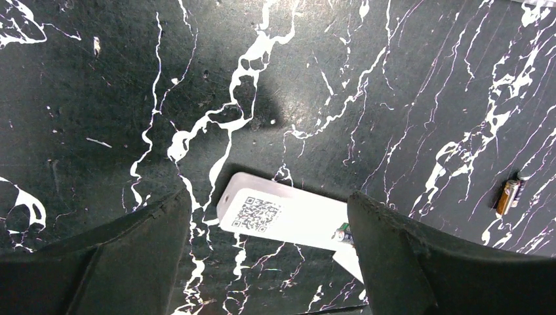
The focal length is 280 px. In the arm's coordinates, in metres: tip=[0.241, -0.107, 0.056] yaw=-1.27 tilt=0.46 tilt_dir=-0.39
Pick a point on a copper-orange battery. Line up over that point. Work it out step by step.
Copper-orange battery: at (512, 184)
Going straight down, the gripper lands at: (249, 156)
Gap right in the picture ≈ 0.274 m
Gap up in the picture ≈ -0.073 m
Picture right, in the arm's axes = (cos(yaw), sin(yaw)) = (cos(-1.27), sin(-1.27)) = (0.296, -0.955)
Picture up, in the arm's axes = (-sin(yaw), cos(yaw)) = (0.955, 0.296)
Move = gap right × picture right + gap up × picture up = 0.274 × (0.296, -0.955) + (-0.073) × (0.955, 0.296) = (0.011, -0.283) m
Goal = tip + move = (0.241, -0.107) + (0.011, -0.283) = (0.252, -0.390) m
Distance to move = √(0.011² + (-0.283)²) = 0.283 m
Lined up already (within 0.02 m)? 0.283 ≥ 0.02, so no
